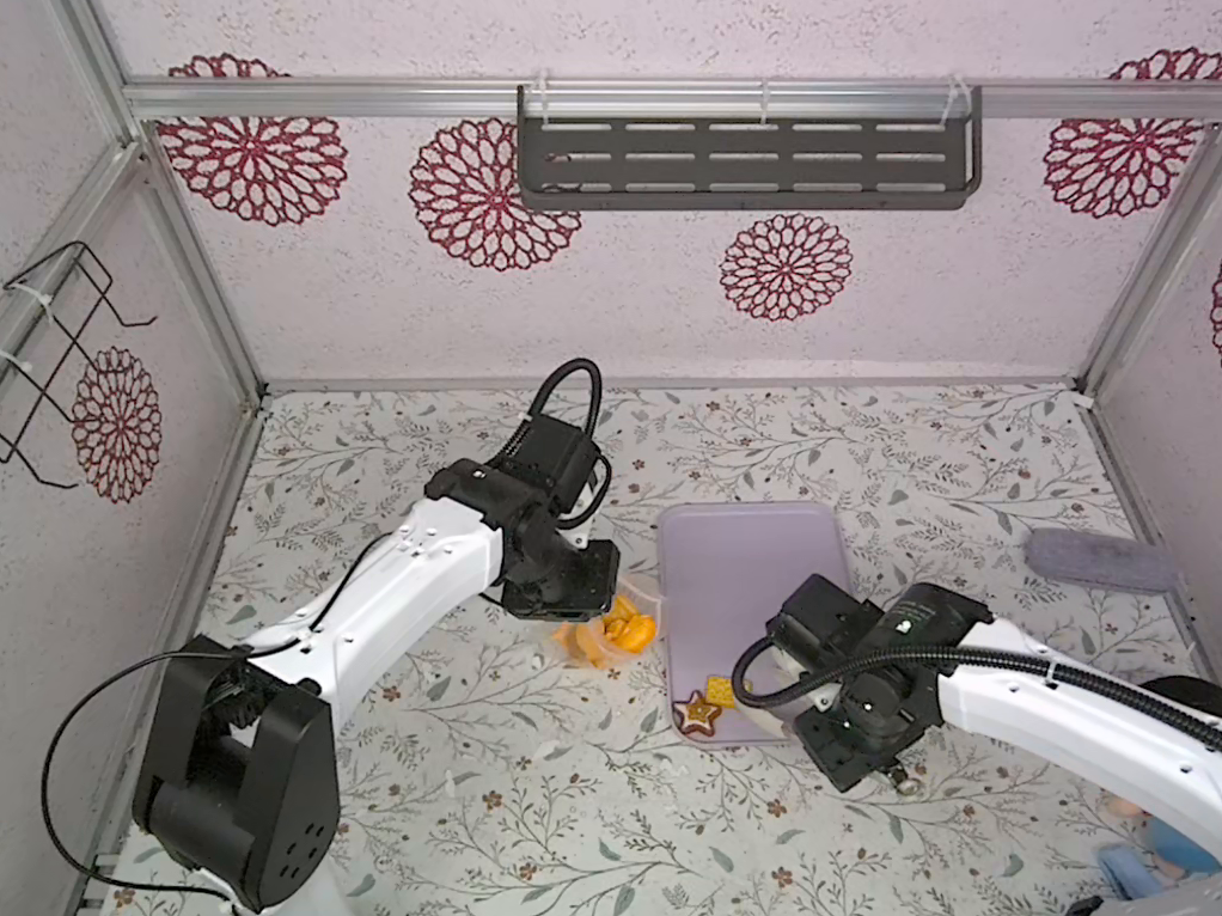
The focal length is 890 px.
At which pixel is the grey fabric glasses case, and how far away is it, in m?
(1087, 557), 1.020 m
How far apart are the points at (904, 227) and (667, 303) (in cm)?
31.2
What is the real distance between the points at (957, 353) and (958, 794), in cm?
63.1
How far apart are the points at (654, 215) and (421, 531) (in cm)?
63.9
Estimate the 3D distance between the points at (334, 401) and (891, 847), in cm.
88.7
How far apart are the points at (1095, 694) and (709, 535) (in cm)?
59.6
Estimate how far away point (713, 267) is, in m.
1.145
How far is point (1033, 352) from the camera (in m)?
1.256
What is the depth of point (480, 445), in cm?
117.1
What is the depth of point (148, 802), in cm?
47.9
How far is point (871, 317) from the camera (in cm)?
121.2
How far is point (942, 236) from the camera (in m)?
1.108
